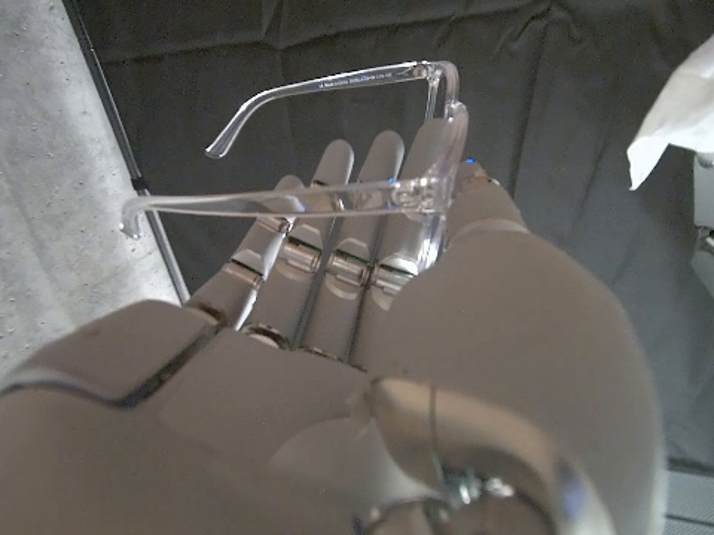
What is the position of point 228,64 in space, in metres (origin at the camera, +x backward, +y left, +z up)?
(-0.577, 0.225, 0.325)

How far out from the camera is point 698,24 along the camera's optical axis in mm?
431

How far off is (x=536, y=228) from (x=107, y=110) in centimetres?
85.1

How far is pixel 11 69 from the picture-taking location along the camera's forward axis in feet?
1.779

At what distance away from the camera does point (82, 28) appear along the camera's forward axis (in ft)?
1.976

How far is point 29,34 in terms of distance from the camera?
22.26 inches

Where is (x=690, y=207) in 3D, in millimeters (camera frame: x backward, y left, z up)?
(-514, -493, 81)

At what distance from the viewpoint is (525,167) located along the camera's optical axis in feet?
1.772

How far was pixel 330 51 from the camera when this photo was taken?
53.2 cm

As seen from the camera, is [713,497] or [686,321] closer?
[686,321]

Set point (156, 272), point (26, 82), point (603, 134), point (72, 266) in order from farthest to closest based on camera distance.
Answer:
point (156, 272)
point (72, 266)
point (26, 82)
point (603, 134)

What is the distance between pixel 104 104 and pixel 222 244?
0.338 meters

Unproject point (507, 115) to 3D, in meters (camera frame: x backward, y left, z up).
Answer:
(-0.515, -0.226, 0.211)

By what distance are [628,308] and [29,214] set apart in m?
1.082

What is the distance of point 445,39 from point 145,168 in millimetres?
640

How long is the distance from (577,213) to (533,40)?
0.817 feet

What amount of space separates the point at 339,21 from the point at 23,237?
0.643 meters

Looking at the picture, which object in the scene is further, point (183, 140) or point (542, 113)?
point (183, 140)

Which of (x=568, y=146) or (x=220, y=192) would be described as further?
(x=220, y=192)

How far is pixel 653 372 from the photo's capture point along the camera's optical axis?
2.108 feet

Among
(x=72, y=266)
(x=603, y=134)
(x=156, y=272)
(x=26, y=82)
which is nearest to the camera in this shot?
(x=603, y=134)

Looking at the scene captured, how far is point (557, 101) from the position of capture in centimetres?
49.4

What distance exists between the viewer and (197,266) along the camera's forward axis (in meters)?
0.810
